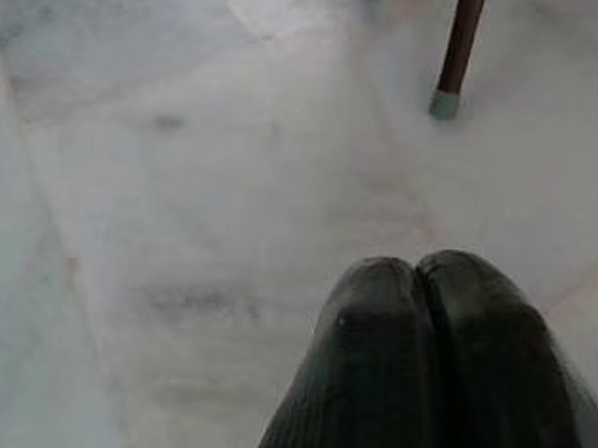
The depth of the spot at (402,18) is 72.2 centimetres.
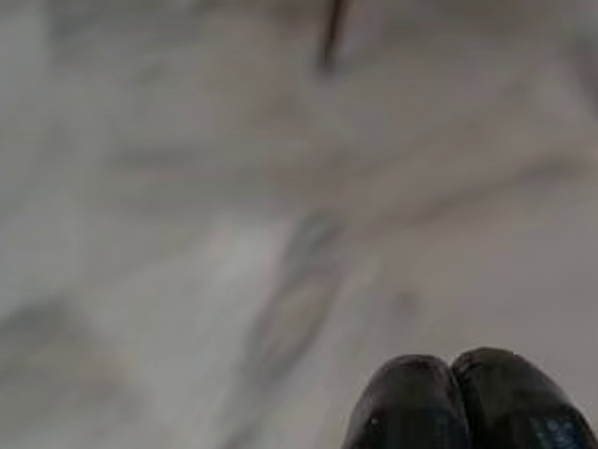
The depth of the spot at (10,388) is 88.6 centimetres.
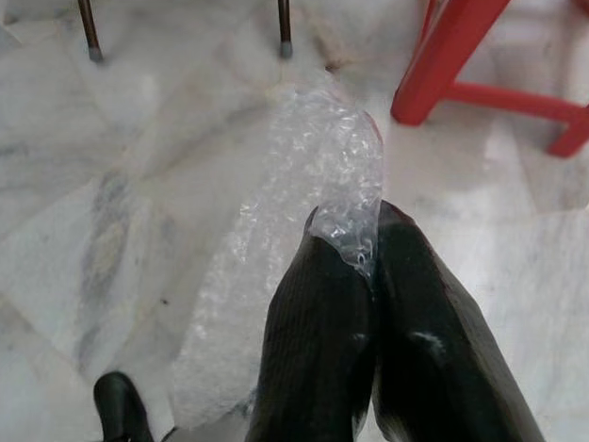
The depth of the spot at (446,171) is 71.3 centimetres.
